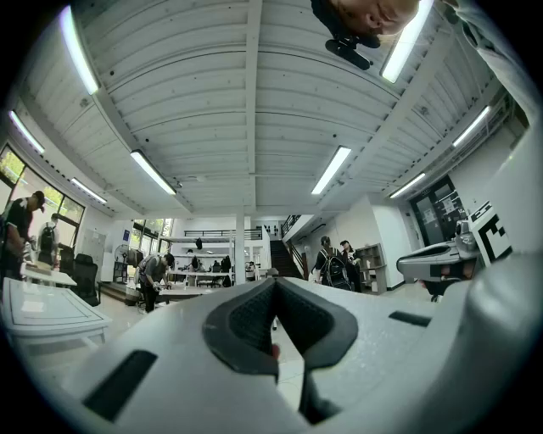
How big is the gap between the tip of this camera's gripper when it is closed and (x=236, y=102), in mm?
1864

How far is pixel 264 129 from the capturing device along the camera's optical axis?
5.348 ft

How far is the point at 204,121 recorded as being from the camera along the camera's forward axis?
1378mm

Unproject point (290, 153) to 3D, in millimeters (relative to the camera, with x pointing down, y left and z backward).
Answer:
(-1072, -313, -2091)

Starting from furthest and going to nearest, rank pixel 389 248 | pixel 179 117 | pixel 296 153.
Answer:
pixel 389 248
pixel 296 153
pixel 179 117

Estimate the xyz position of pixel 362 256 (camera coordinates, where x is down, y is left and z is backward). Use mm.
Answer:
(1263, -2763, -3364)

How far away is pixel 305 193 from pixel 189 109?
3023 mm

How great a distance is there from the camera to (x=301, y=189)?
3158 millimetres

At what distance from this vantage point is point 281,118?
1486mm

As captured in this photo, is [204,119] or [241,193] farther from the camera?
[241,193]

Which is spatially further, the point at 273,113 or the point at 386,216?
the point at 386,216

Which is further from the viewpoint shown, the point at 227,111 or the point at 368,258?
the point at 368,258

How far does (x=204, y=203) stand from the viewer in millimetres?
3291

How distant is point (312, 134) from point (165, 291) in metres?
3.666

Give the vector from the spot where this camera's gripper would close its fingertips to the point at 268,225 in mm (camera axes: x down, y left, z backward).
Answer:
(490, 214, -6450)

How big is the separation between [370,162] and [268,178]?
226.0 cm

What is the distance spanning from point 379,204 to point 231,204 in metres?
4.524

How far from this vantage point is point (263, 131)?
1665 mm

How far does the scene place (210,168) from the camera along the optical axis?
7.168 feet

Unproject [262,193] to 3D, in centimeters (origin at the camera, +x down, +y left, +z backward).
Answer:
(-55.0, 25.1, -319.9)

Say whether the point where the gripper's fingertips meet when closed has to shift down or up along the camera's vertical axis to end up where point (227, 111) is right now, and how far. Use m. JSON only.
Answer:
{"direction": "up", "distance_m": 1.373}

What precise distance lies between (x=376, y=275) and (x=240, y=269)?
348.9 cm

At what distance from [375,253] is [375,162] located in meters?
2.413

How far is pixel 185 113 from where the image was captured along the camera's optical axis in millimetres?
1198

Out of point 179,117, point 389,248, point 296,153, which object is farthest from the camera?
point 389,248

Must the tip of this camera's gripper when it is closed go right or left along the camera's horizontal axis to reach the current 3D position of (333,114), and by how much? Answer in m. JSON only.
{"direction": "right", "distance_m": 0.845}

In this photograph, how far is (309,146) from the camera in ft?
6.395
